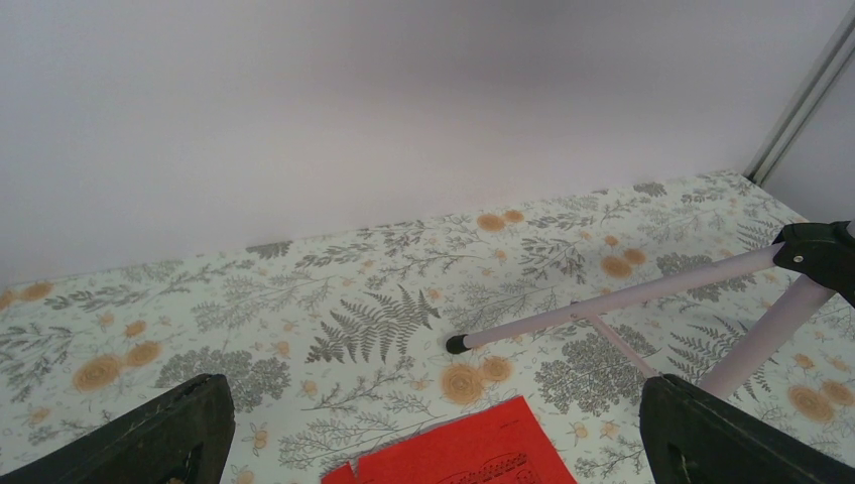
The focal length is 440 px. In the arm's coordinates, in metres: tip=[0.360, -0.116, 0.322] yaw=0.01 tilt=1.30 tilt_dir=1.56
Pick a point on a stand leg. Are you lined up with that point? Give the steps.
Stand leg: pixel (806, 296)
Going straight down, the gripper lands: below the image
Gap right in the image ≈ 0.235 m
Gap up in the image ≈ 0.132 m
Image right, in the arm's axes = (cos(yaw), sin(yaw)) = (cos(0.01), sin(0.01)) = (1.000, 0.010)
Image up, in the arm's axes = (-sin(yaw), cos(yaw)) = (-0.010, 1.000)
Move = gap right × image right + gap up × image up = 0.235 × (1.000, 0.010) + 0.132 × (-0.010, 1.000) = (0.234, 0.134) m
New position = tip + move = (0.360, -0.116) + (0.234, 0.134) = (0.594, 0.018) m
Length of the move = √(0.234² + 0.134²) = 0.270 m
Lined up (within 0.02 m)? 0.270 ≥ 0.02, so no
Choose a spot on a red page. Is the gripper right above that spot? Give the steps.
Red page: pixel (494, 449)
Going straight down, the gripper lands: below the image
Gap right in the image ≈ 0.072 m
Gap up in the image ≈ 0.127 m
Image right, in the arm's axes = (cos(yaw), sin(yaw)) = (cos(0.01), sin(0.01)) = (1.000, 0.010)
Image up, in the arm's axes = (-sin(yaw), cos(yaw)) = (-0.010, 1.000)
Move = gap right × image right + gap up × image up = 0.072 × (1.000, 0.010) + 0.127 × (-0.010, 1.000) = (0.071, 0.128) m
New position = tip + move = (0.360, -0.116) + (0.071, 0.128) = (0.431, 0.012) m
Length of the move = √(0.071² + 0.128²) = 0.146 m
Lined up (within 0.02 m)? 0.146 ≥ 0.02, so no
